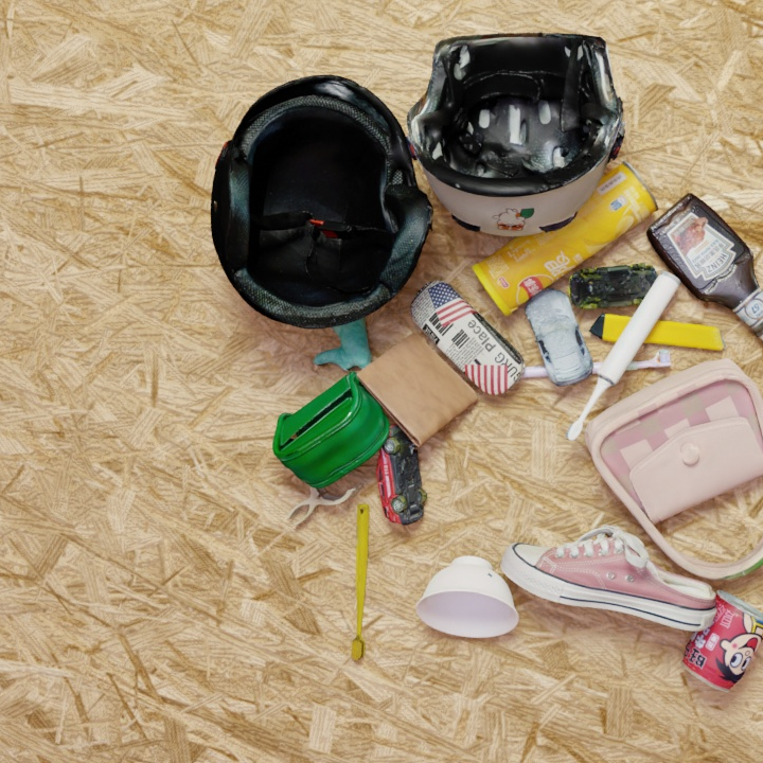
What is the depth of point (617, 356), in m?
1.084
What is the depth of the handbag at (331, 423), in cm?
115.5
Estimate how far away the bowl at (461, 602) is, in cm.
113.2
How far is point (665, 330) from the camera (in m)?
1.117
